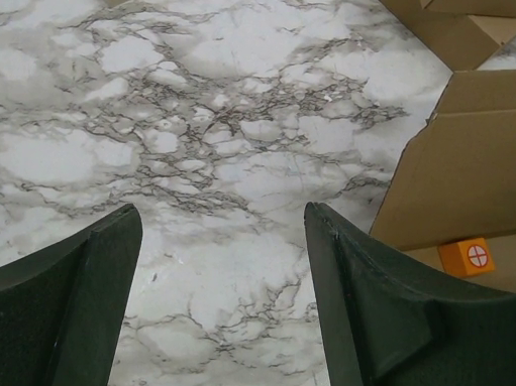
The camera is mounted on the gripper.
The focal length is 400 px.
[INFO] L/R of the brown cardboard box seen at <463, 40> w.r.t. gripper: Right
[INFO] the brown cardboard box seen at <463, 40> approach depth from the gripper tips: 11.3 in
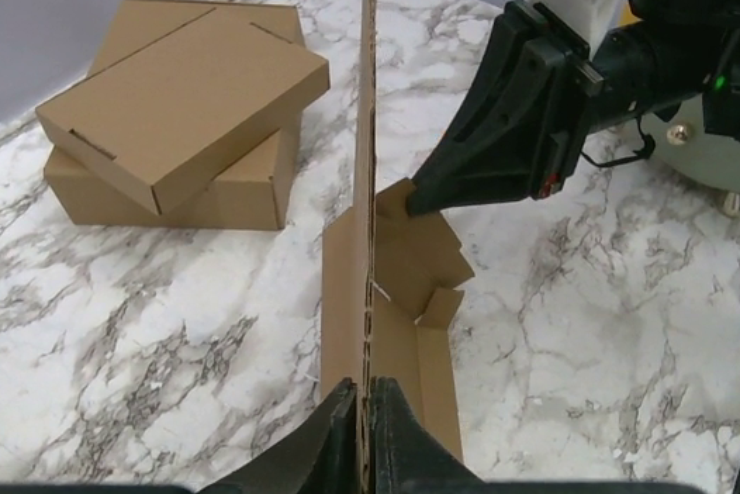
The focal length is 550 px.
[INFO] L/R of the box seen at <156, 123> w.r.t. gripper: Left
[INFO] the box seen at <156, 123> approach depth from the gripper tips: 12.2 in
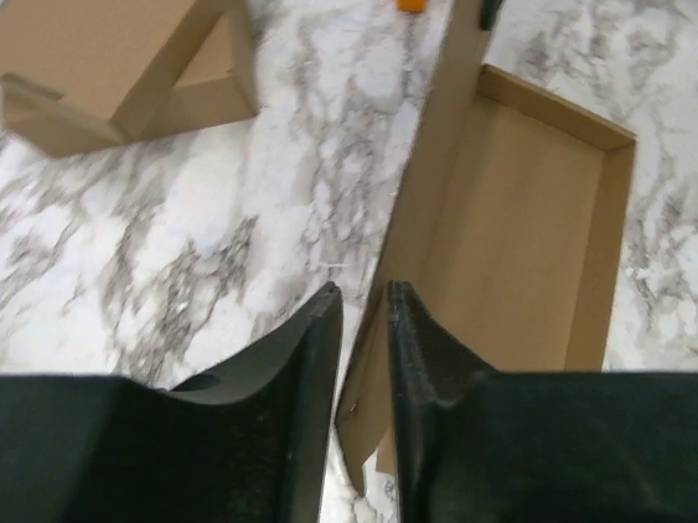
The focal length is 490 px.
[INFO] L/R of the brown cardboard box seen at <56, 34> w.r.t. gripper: Left
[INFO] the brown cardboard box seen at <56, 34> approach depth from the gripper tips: 9.9 in
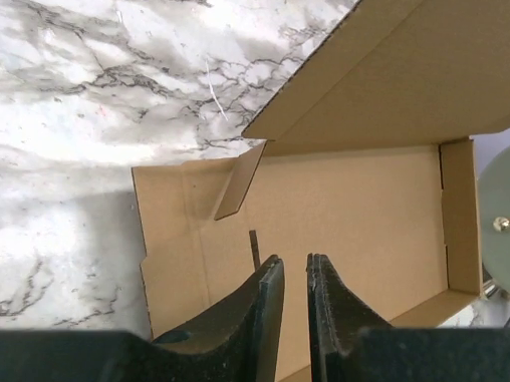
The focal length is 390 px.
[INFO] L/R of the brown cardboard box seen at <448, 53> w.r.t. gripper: Right
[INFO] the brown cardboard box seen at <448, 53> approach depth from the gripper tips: 2.8 in
